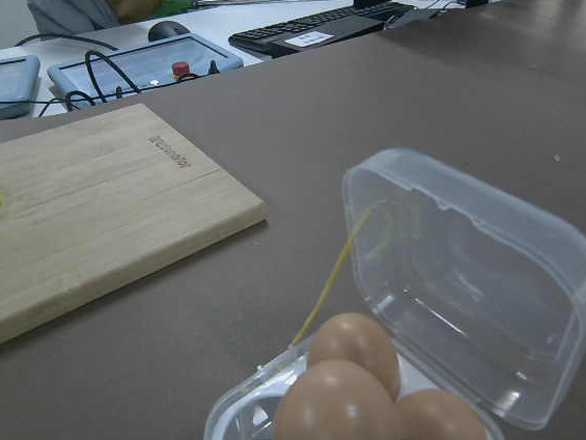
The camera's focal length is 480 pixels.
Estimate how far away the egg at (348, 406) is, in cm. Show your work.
True size ≈ 3.6 cm
Opposite edges: (278, 406), (394, 406)
Size in pixels = 394 − 278 = 116 px
Distance = focal length × true size ÷ size in pixels = 480 × 3.6 ÷ 116 = 14.9 cm
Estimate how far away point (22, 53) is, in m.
1.019
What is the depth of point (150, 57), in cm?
90.3
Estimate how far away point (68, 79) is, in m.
0.820
